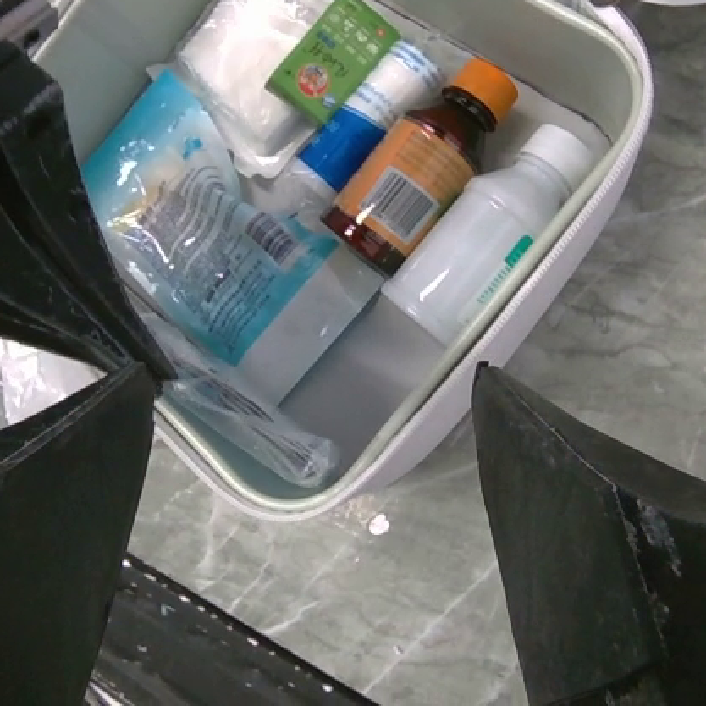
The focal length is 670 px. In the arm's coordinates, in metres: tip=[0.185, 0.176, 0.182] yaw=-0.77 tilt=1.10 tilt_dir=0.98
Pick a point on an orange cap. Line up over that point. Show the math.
Orange cap: pixel (481, 78)
Going straight down, the gripper lands at: (413, 396)
Error right in the picture ≈ 0.025 m
Error up in the picture ≈ 0.138 m
Picture right, in the arm's axes = (cos(yaw), sin(yaw)) = (cos(-0.77), sin(-0.77)) = (0.718, -0.696)
Picture up, in the arm's axes = (-sin(yaw), cos(yaw)) = (0.696, 0.718)
Move = error right × picture right + error up × picture up = 0.025 × (0.718, -0.696) + 0.138 × (0.696, 0.718) = (0.114, 0.082) m
New position = tip + move = (0.185, 0.176) + (0.114, 0.082) = (0.299, 0.258) m
Distance to move = √(0.114² + 0.082²) = 0.140 m
Lined up to begin with (within 0.02 m)? 0.140 ≥ 0.02, so no
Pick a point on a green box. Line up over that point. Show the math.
Green box: pixel (349, 38)
Going straight down, the gripper lands at: (413, 396)
Error right in the picture ≈ -0.036 m
Error up in the picture ≈ 0.171 m
Picture right, in the arm's axes = (cos(yaw), sin(yaw)) = (cos(-0.77), sin(-0.77)) = (0.718, -0.696)
Picture up, in the arm's axes = (-sin(yaw), cos(yaw)) = (0.696, 0.718)
Move = error right × picture right + error up × picture up = -0.036 × (0.718, -0.696) + 0.171 × (0.696, 0.718) = (0.093, 0.148) m
New position = tip + move = (0.185, 0.176) + (0.093, 0.148) = (0.278, 0.324) m
Distance to move = √(0.093² + 0.148²) = 0.175 m
Lined up to begin with (within 0.02 m)? 0.175 ≥ 0.02, so no
